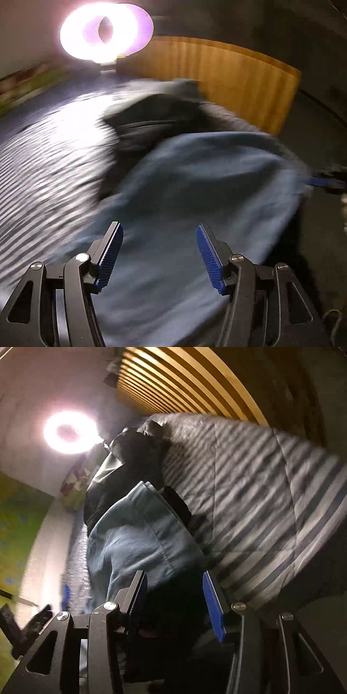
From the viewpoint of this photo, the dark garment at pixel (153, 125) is 342 millimeters away.
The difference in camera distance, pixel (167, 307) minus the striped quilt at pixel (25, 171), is -143 millimeters.
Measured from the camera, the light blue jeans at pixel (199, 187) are 264 millimeters away.
